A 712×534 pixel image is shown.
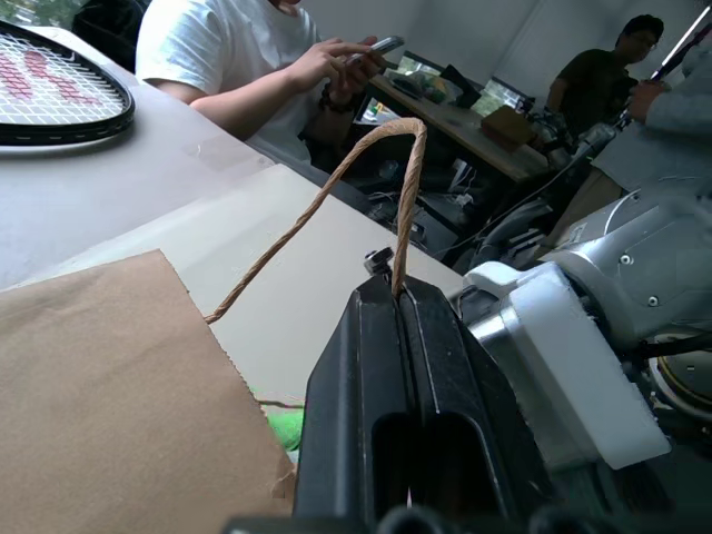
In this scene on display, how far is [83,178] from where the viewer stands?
36.9cm

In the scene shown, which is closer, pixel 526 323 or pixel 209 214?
pixel 526 323

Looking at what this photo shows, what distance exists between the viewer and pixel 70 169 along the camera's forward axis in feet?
1.208

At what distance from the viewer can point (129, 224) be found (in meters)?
0.354

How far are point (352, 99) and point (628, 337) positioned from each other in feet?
2.809

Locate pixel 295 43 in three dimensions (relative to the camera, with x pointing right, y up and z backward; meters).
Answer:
(-0.122, 0.455, -0.883)

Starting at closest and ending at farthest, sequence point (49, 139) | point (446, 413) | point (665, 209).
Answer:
point (446, 413), point (665, 209), point (49, 139)

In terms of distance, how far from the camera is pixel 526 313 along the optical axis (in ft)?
0.429

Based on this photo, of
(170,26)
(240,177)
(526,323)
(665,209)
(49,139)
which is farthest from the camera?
(170,26)

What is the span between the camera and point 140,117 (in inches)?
19.81

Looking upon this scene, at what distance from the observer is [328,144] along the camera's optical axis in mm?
1006

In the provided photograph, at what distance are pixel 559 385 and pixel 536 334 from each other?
0.018 metres

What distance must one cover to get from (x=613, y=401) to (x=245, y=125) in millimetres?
750

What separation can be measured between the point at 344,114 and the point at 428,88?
69.0cm

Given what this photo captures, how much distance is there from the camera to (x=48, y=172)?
0.352m

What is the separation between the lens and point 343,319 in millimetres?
77

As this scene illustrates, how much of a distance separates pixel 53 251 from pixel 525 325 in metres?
0.301

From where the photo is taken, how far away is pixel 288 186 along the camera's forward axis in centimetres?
55.5

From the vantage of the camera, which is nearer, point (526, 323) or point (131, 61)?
point (526, 323)

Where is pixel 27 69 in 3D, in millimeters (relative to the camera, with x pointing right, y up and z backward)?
(-331, 201, -437)

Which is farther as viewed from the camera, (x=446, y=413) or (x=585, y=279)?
(x=585, y=279)

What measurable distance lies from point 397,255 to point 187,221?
34.6cm

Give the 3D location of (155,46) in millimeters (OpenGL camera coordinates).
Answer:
(-323, 359, -701)
